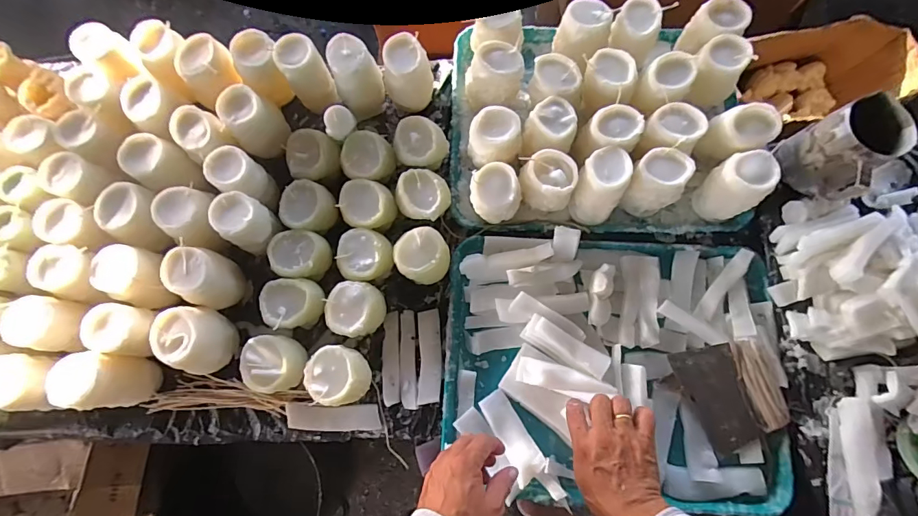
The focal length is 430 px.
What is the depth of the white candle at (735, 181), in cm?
59.2
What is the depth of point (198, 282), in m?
0.546
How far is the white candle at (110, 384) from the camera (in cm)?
52.5
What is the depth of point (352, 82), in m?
0.620
